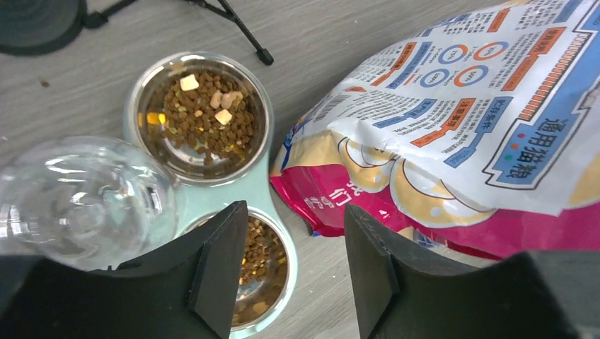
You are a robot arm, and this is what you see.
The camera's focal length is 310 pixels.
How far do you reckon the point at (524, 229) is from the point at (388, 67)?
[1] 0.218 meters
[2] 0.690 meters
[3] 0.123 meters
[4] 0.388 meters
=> [1] 0.218 meters
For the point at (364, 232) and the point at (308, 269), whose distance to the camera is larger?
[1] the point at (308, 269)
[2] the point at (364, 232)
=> [1] the point at (308, 269)
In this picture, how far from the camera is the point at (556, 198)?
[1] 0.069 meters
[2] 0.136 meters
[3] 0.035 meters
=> [2] 0.136 meters
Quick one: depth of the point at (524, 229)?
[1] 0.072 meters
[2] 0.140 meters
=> [2] 0.140 meters
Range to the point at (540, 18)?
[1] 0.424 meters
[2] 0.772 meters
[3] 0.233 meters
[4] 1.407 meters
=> [3] 0.233 meters
